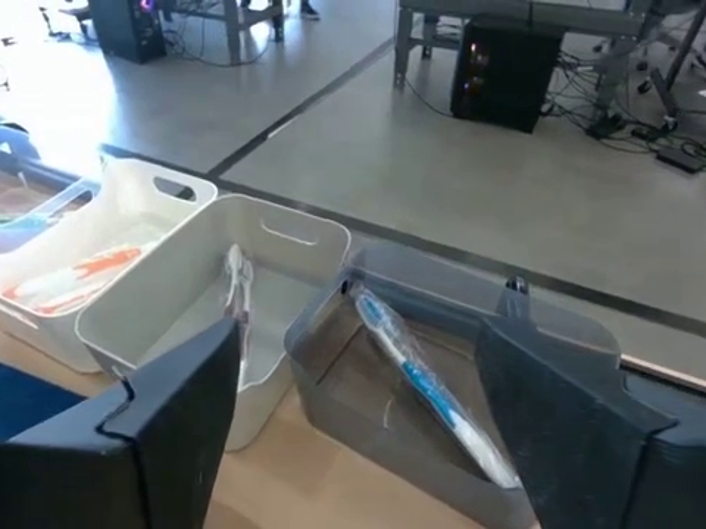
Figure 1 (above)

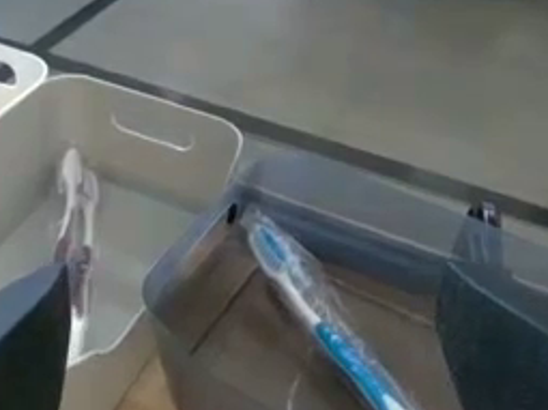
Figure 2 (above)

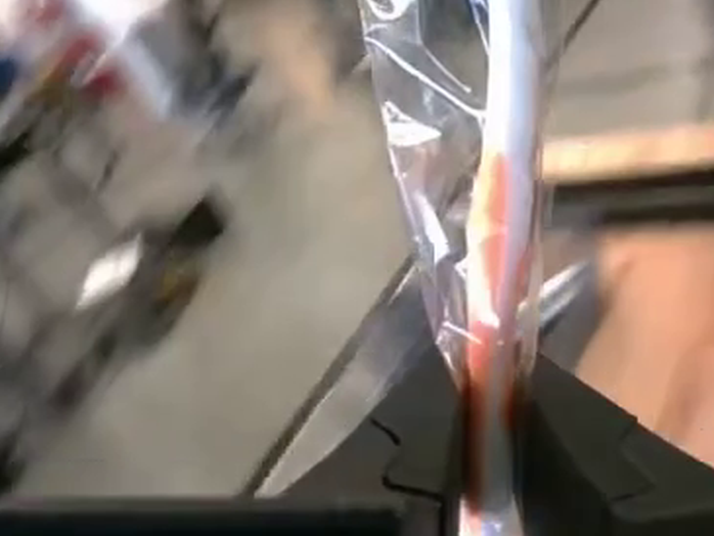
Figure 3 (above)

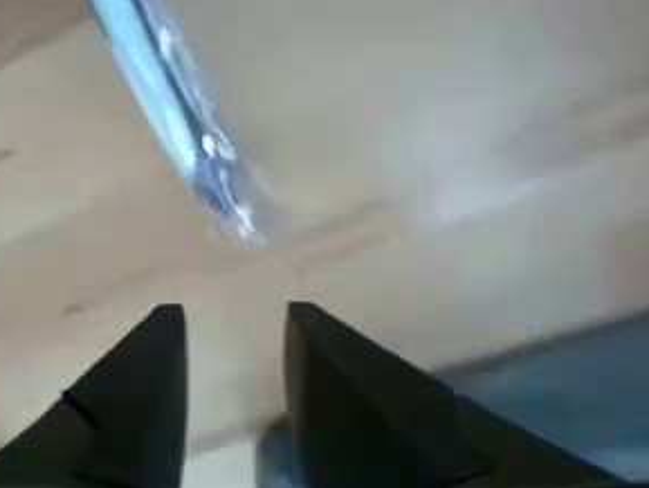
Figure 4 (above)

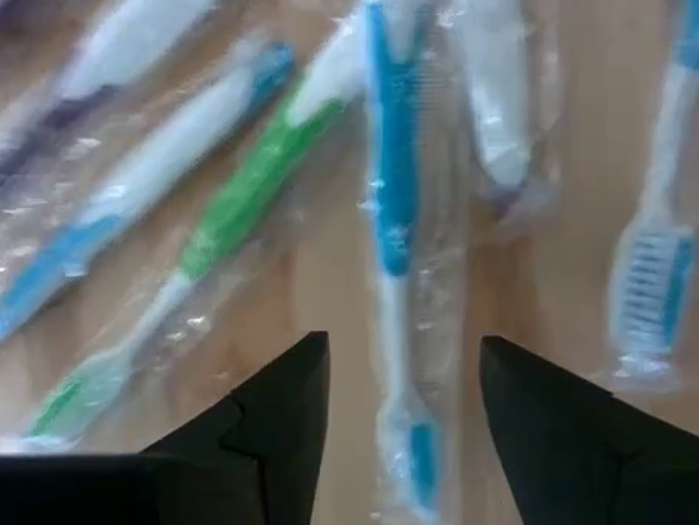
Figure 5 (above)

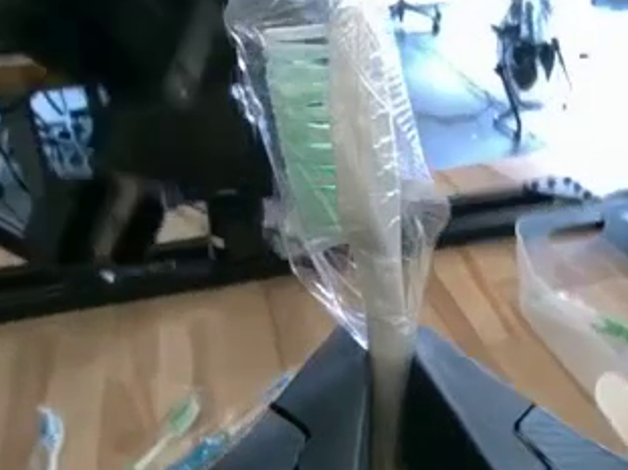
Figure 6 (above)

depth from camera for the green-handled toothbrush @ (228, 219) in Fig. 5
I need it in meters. 0.13
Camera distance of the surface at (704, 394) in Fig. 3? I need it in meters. 0.42
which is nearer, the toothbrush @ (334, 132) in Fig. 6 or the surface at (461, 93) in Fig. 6 toothbrush @ (334, 132) in Fig. 6
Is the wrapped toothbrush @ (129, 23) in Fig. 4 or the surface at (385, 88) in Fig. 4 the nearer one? wrapped toothbrush @ (129, 23) in Fig. 4
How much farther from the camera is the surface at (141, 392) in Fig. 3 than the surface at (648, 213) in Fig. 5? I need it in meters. 2.51
